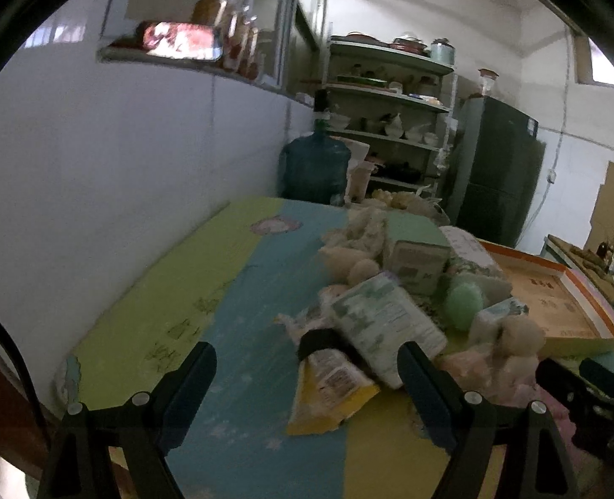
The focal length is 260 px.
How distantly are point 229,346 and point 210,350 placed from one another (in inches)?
4.53

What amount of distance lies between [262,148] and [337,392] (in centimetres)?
70.5

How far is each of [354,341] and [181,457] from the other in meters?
0.143

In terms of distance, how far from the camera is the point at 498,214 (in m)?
1.668

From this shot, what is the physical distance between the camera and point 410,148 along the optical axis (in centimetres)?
189.4

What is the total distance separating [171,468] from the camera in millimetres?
98

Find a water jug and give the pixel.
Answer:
[314, 171]

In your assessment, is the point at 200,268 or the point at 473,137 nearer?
the point at 200,268

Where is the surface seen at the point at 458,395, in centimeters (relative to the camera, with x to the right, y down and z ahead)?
(4.9, 4.5, 6.2)

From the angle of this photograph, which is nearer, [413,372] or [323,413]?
[413,372]

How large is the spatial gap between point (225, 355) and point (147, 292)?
127 mm

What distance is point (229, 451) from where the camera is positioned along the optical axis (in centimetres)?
11.9

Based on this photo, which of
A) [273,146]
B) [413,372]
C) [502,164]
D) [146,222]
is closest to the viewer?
[413,372]

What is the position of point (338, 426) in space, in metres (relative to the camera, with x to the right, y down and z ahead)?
(0.022, 0.117, 0.143)

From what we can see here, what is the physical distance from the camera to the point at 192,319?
8.60 inches

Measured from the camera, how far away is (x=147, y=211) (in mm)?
277

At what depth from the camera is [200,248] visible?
1.111 ft

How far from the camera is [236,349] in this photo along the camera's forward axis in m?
0.196
